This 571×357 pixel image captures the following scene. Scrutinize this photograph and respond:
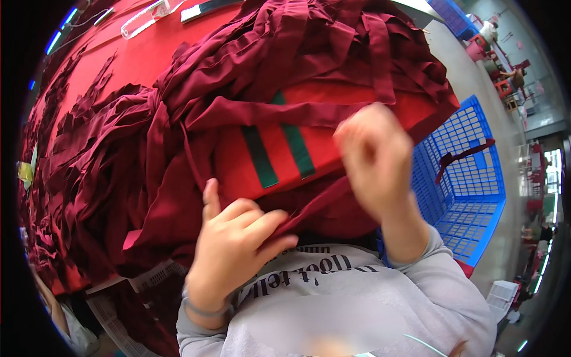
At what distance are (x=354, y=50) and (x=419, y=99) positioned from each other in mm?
169

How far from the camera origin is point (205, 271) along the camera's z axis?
155 millimetres

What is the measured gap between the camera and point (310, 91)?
259 millimetres

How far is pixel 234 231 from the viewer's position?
0.162 meters

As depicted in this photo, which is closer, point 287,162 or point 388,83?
point 287,162

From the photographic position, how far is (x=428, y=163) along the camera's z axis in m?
1.087

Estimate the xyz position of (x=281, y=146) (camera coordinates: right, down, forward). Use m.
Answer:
(-0.022, -0.049, 0.246)

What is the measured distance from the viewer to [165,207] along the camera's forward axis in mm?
182

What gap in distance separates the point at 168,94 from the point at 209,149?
0.319 feet

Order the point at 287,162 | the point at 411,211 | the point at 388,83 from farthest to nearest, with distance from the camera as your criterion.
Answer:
1. the point at 388,83
2. the point at 287,162
3. the point at 411,211

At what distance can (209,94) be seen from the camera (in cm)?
20.3

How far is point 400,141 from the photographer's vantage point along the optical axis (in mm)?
136

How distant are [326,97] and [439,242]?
30.6 centimetres

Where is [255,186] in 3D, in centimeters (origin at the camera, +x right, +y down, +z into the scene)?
(-5.4, 0.5, 23.9)

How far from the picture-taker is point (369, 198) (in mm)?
153

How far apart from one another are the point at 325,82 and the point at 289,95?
0.065m

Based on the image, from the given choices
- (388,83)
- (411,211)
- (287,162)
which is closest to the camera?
(411,211)

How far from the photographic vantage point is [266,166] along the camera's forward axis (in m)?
0.243

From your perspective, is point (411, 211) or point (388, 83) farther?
point (388, 83)

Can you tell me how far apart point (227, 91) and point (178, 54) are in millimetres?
180

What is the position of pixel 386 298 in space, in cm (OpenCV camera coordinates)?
(10.7, 13.9, 16.7)

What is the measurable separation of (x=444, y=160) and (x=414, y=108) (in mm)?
1224
